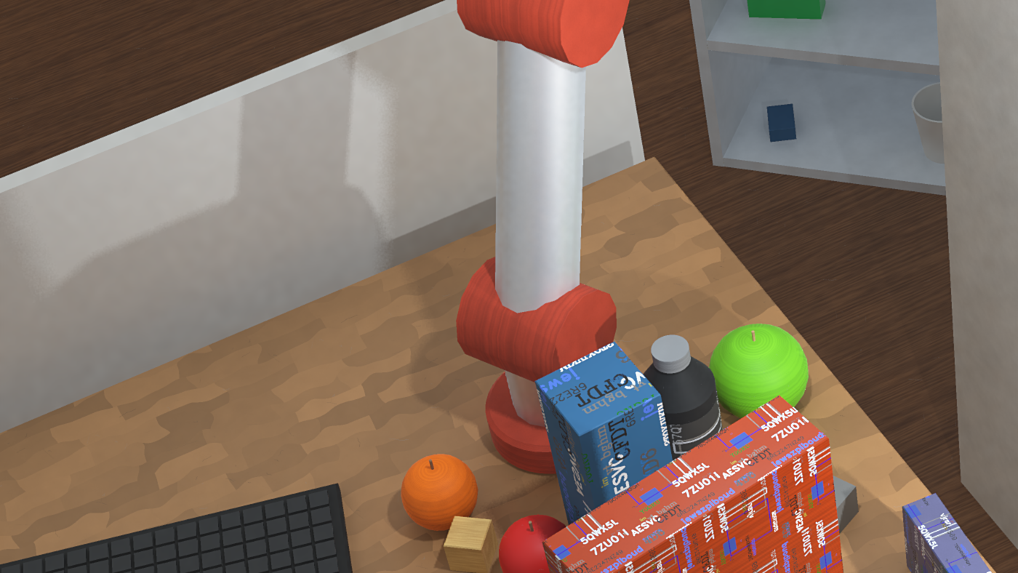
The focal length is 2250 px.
What is the distance between the camera and point 51,41 (m)? Answer in JSON.
Answer:
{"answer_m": 3.70}
What's the z-distance of point 224,528 from the camera (m)? Answer in JSON.
Answer:
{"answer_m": 1.89}
Quick one: the block at 470,545 nearer the lens than point 826,358? Answer in JSON.
Answer:
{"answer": true}
Point 660,321 or point 716,530, which one's closer? Answer in JSON.
Answer:
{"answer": "point 716,530"}
